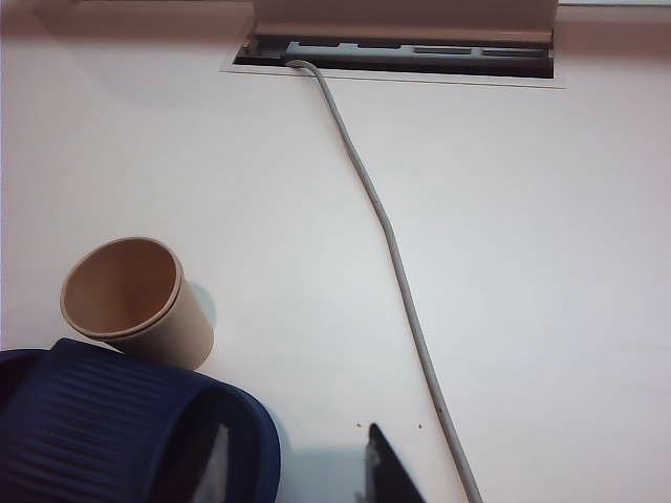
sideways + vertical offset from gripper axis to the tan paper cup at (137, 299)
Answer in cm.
14.8 to the left and 13.7 down
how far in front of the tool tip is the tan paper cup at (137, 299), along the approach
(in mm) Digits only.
221
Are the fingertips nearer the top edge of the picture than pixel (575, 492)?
yes
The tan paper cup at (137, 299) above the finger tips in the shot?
yes
